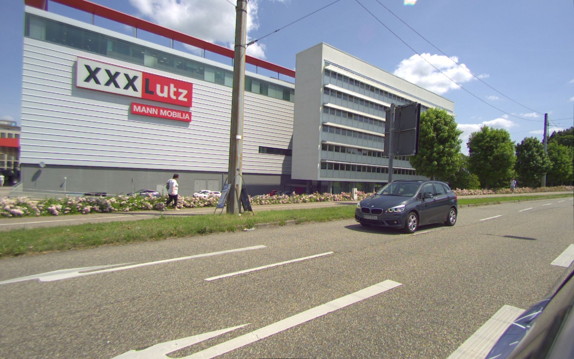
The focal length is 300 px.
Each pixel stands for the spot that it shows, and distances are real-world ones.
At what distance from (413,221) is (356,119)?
5530 centimetres

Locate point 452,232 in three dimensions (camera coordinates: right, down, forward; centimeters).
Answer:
(496, 159, 870)

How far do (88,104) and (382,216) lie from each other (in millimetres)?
51668

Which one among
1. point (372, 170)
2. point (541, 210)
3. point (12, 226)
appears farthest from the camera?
point (372, 170)

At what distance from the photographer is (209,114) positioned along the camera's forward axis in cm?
5902

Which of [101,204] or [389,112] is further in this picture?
[389,112]

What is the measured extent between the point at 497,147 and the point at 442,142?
376 inches

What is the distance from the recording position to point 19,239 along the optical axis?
19.7 ft

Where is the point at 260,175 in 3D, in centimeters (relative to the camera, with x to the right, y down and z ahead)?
(-519, -18, 6724)

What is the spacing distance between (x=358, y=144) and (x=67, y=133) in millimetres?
51134

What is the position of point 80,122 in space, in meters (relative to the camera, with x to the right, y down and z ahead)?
(-31.27, -8.00, 45.88)

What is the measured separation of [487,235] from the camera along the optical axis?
8.21 meters

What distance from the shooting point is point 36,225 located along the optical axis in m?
7.83

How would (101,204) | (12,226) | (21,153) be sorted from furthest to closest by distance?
1. (21,153)
2. (101,204)
3. (12,226)

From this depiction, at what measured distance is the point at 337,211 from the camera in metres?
12.5

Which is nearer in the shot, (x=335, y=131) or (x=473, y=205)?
(x=473, y=205)

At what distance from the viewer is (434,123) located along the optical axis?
27766 millimetres

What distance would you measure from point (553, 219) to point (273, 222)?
11317mm

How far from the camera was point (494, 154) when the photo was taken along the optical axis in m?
33.6

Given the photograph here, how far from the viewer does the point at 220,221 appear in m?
8.92

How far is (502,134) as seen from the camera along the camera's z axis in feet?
111

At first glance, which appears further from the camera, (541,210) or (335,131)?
(335,131)

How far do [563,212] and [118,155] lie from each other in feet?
177
